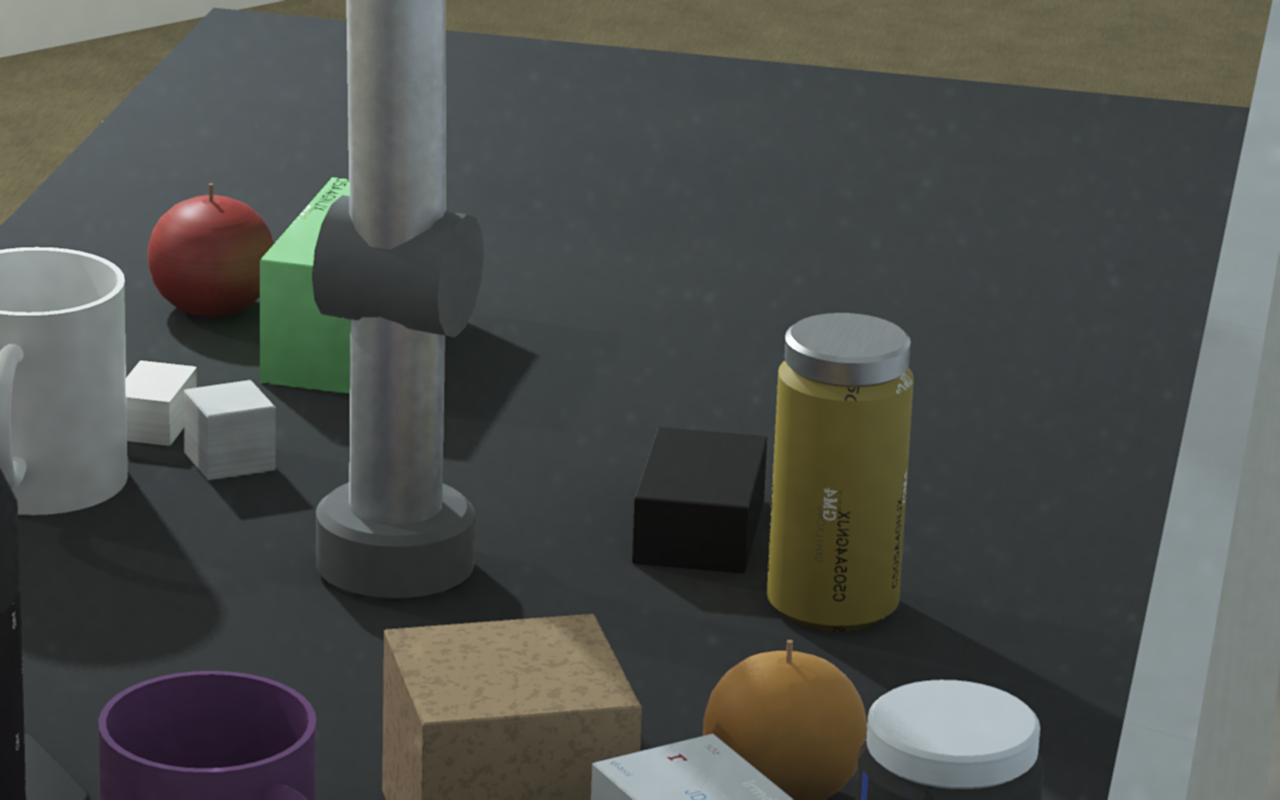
Prompt: What's the straight distance from the cube at column 229, row 430 over to the block at column 157, row 401, in m? Leave out the unit.
Response: 0.06

Prompt: How far away does the jar at column 950, row 745 sit from the point where this was shot, in m? Leave out the unit.
Response: 1.65

Prompt: Am I right that the cube at column 229, row 430 is closer to the camera than the surface at column 1126, row 238, or not?
Response: Yes

Prompt: Length of the straight line joining the surface at column 447, row 765 and the jar at column 950, row 745, in m? Leave out the unit.
Response: 0.22

Prompt: Work out which of the surface at column 447, row 765 and the surface at column 315, row 386 is closer to the camera.
Response: surface at column 447, row 765

Prompt: How far does the camera sit from the surface at column 1171, row 605, in m? Leave out the unit.
Response: 1.21

